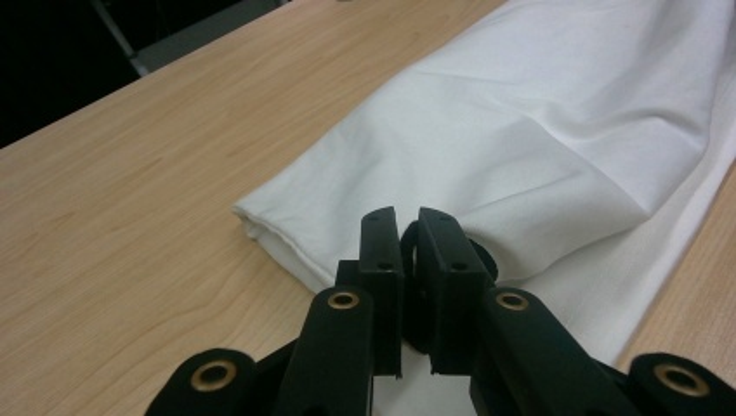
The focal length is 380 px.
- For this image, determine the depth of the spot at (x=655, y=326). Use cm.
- 13.9cm
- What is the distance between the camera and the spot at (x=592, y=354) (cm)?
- 13.5cm
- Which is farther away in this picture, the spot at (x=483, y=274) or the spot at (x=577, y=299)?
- the spot at (x=577, y=299)
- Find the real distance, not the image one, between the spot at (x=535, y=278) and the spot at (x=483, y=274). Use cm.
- 10.2cm
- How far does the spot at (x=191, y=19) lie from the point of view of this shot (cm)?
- 167.1cm
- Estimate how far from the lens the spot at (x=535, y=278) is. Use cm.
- 16.1cm
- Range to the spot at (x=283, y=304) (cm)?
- 18.1cm
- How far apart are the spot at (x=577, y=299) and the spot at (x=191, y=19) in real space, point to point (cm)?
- 195.9cm
